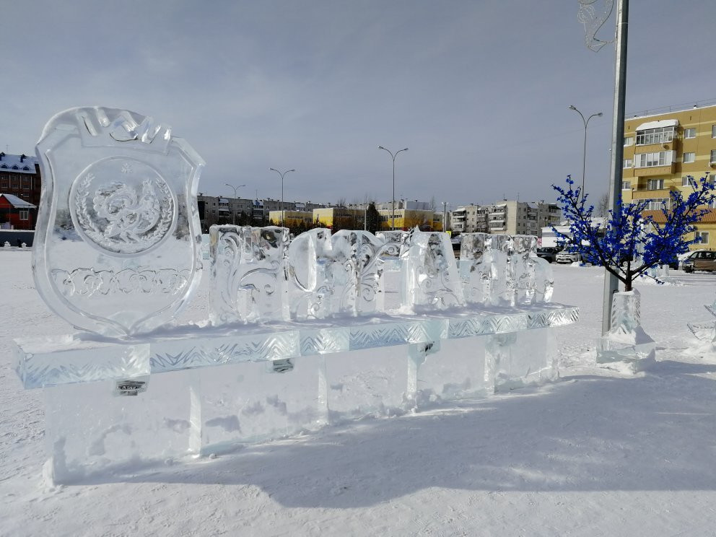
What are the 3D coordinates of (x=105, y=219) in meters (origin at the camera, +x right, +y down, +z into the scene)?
(-1.53, -0.30, 2.96)

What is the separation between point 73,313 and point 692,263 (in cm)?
2712

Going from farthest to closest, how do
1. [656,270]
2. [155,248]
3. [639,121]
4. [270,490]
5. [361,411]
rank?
[639,121], [656,270], [361,411], [155,248], [270,490]

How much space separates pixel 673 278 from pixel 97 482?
810 inches

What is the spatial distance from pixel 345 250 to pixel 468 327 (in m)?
1.26

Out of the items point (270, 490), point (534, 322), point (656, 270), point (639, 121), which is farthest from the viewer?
point (639, 121)

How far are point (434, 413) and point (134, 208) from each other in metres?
2.64

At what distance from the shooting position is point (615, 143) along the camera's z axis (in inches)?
241

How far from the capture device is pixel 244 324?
342cm

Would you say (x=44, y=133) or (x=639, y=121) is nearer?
(x=44, y=133)

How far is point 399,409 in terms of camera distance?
3871mm

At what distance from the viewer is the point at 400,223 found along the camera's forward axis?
66.8m

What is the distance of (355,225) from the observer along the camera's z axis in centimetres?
6128

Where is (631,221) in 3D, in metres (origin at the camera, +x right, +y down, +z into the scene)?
(3.54, -0.61, 6.32)

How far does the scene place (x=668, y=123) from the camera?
35.1m

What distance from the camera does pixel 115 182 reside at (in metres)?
2.96

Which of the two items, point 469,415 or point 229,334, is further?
point 469,415

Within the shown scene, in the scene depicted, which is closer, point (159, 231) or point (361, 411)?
point (159, 231)

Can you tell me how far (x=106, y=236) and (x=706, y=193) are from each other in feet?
19.8

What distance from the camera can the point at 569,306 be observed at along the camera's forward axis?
484 centimetres

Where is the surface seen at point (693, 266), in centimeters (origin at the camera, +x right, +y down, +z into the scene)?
(1604, -9, 2333)

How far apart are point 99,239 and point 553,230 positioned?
4372 mm

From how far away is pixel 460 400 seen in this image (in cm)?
421
